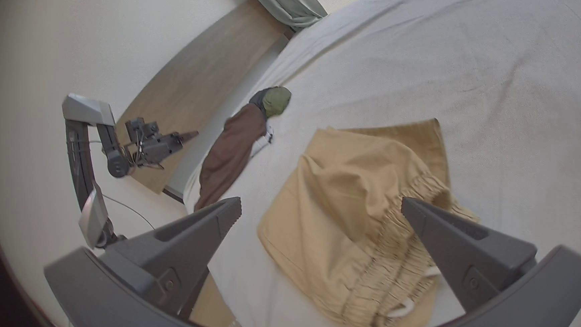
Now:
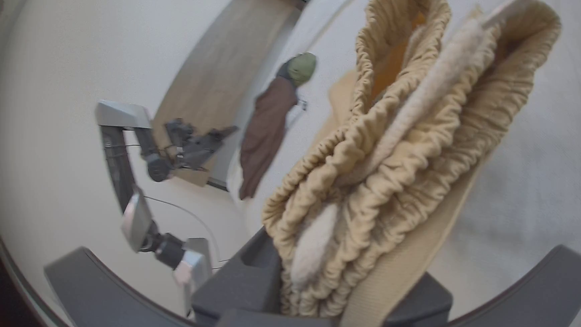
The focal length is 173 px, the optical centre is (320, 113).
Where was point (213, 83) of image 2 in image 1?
[189, 92]
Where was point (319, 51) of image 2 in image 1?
[294, 89]
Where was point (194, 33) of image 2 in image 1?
[182, 39]
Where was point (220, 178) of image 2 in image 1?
[177, 189]
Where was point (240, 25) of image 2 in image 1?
[227, 41]
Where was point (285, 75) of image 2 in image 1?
[258, 104]
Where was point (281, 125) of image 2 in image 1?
[246, 153]
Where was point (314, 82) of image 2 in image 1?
[284, 118]
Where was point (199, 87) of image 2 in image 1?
[174, 93]
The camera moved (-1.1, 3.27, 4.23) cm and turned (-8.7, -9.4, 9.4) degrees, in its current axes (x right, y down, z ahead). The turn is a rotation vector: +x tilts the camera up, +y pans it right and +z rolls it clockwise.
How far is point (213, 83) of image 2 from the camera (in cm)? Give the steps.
Match in image 1: (189, 92)
Lens distortion: too large to triangulate
Depth by eye ≈ 86.7 cm
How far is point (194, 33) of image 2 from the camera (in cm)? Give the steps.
Match in image 1: (182, 39)
Lens distortion: too large to triangulate
Depth by eye ≈ 84.4 cm
